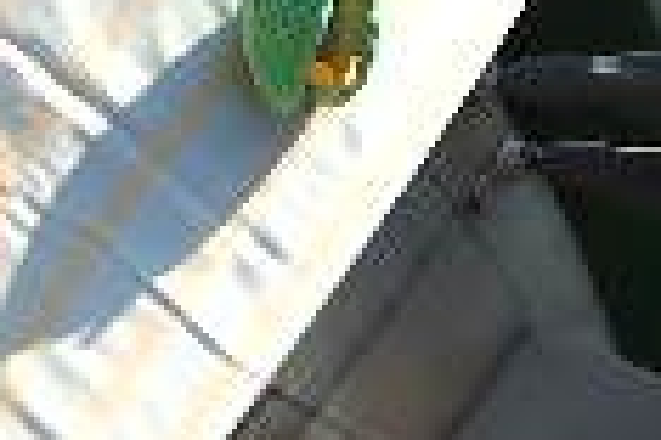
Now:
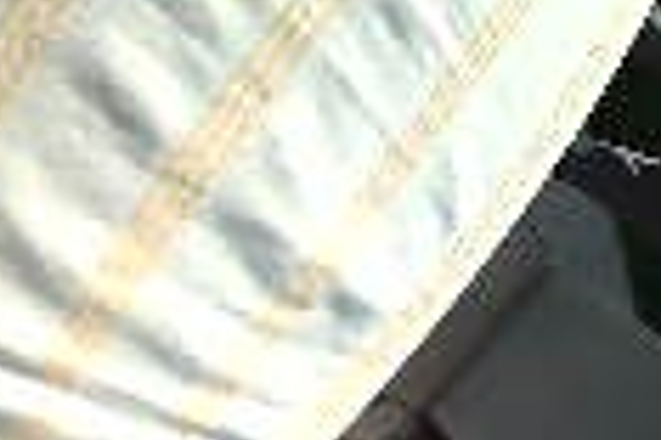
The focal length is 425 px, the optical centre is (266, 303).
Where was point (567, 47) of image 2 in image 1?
[459, 17]
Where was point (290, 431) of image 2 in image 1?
[306, 251]
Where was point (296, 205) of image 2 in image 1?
hidden
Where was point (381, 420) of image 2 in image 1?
out of view
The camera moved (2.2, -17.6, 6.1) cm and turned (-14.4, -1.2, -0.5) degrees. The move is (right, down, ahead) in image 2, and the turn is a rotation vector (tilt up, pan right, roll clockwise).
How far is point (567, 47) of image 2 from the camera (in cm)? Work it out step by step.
Match in image 1: (459, 17)
Lens distortion: too large to triangulate
Depth by eye ≈ 15.7 cm
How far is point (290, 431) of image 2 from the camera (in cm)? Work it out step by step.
Match in image 1: (306, 251)
Lens distortion: small
With the camera's turn undone = (306, 251) rotated by (14.4, 1.2, 0.5) degrees = (319, 137)
Parallax in y = 137 − 431 = -294 px
Pixels from centre = 137 − 303 = -166 px
Depth = (focal length × move down − pixels from centre × move ahead) / parallax = (425 × (-17.6) − (-166) × 6.1) / (-294) = (-7480 − (-1012.6)) / (-294) = -6467.4 / (-294) = 22.0 cm
